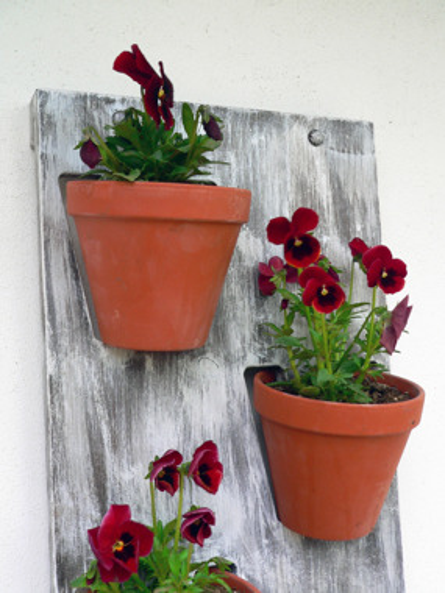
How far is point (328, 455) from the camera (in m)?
0.555
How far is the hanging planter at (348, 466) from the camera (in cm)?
61.1
